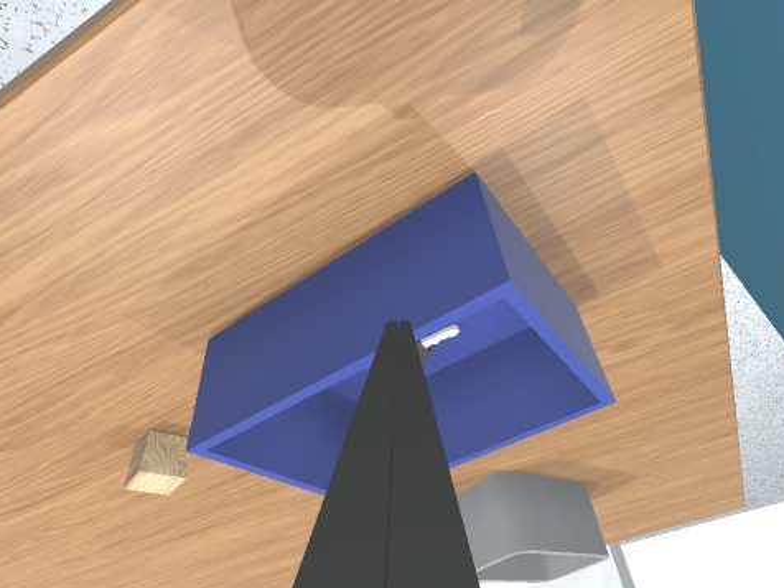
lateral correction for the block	left
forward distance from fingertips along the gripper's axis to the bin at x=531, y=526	2.8 inches
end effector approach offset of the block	2.3 inches
